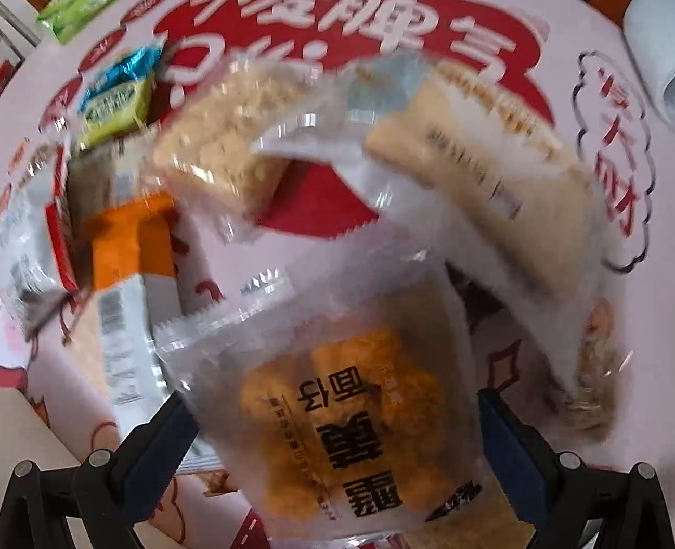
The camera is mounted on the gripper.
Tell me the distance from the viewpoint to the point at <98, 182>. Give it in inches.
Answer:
5.5 in
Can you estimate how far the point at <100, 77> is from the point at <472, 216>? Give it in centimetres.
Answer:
25.9 cm
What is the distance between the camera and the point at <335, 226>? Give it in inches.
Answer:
5.6 in
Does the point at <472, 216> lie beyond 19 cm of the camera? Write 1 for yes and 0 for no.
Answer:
0
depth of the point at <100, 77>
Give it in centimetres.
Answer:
15.3 cm
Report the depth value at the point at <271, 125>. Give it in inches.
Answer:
4.8 in
